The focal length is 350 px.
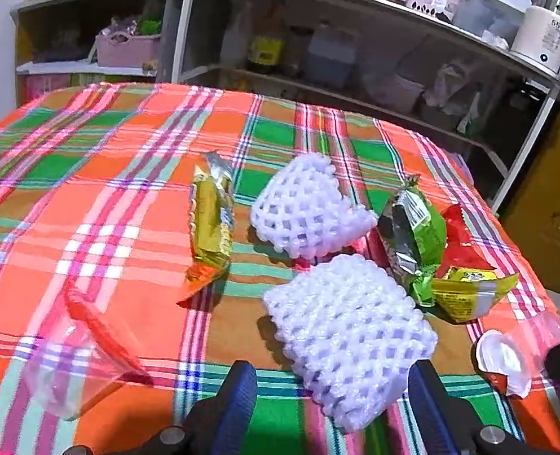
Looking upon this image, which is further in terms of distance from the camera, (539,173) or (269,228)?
(539,173)

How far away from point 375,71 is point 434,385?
1.158 metres

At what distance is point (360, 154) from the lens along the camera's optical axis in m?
0.357

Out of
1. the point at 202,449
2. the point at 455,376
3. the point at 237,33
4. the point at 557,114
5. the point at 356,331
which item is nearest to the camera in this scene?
the point at 202,449

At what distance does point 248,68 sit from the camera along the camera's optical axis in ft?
3.683

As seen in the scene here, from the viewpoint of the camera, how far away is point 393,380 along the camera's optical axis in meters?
0.119

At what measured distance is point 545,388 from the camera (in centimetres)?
15.0

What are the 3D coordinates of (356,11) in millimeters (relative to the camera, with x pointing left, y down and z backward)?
(-221, -744, -996)

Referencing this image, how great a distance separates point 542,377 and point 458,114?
1.090 metres

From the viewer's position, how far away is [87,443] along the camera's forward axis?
102mm

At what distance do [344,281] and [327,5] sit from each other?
116.3 centimetres

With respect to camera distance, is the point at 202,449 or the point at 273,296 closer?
the point at 202,449

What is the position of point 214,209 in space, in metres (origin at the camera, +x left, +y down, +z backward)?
(0.037, -0.011, -0.192)

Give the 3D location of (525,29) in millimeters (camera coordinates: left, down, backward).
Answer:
(-593, -554, -625)

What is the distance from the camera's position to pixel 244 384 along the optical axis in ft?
0.337

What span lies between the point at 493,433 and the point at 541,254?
1326 mm

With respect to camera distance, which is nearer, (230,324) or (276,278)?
(230,324)

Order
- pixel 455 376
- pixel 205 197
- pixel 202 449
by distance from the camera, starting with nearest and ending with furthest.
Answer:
1. pixel 202 449
2. pixel 455 376
3. pixel 205 197

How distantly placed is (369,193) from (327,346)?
0.640 ft

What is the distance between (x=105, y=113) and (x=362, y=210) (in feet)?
1.063

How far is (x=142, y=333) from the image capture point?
0.483 feet

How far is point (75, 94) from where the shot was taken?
38.7cm

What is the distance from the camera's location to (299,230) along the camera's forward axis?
0.607 ft
